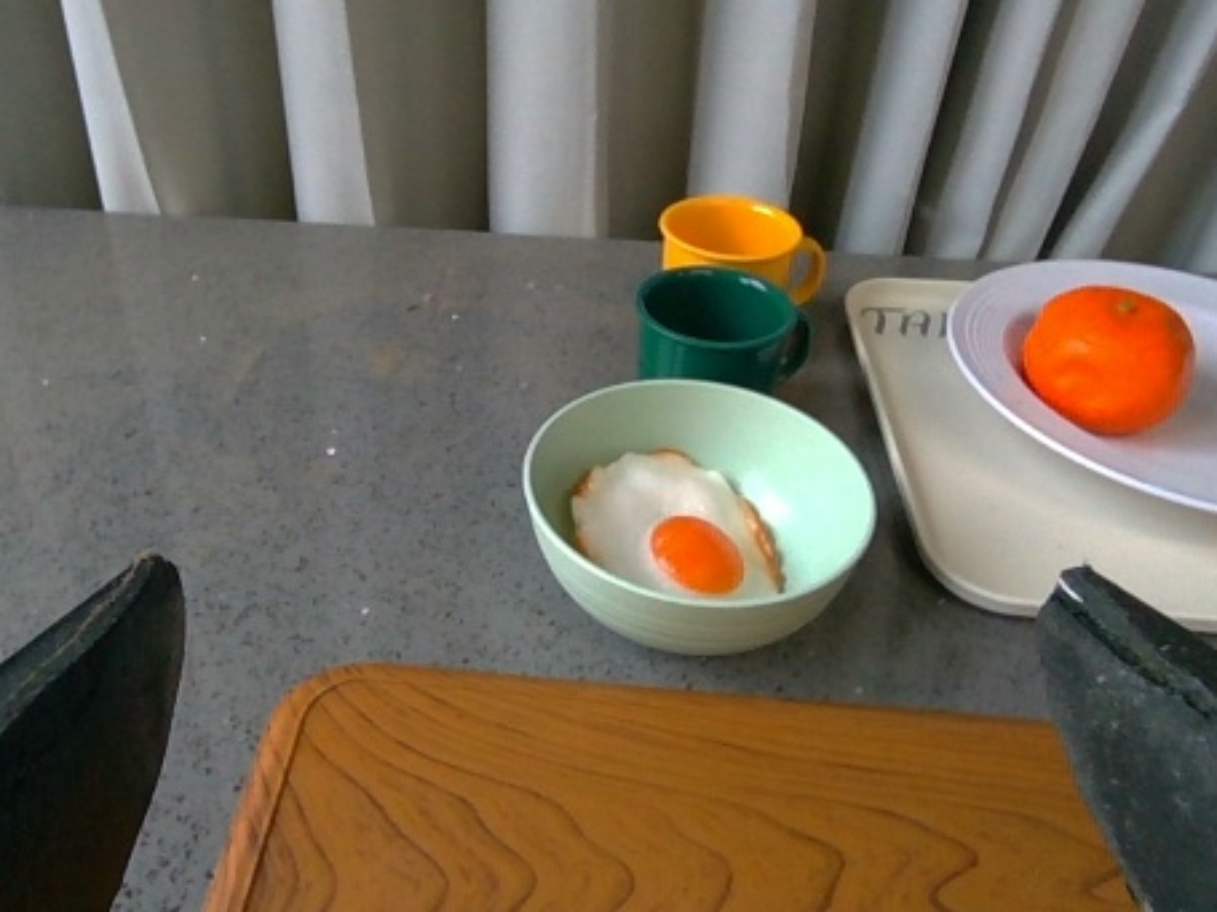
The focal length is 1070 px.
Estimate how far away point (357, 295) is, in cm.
63.3
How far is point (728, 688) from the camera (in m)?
0.384
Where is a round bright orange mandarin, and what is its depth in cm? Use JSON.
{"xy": [1111, 354], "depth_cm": 48.2}
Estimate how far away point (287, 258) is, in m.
0.674
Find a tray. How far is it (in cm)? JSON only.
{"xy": [1004, 514], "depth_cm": 47.1}
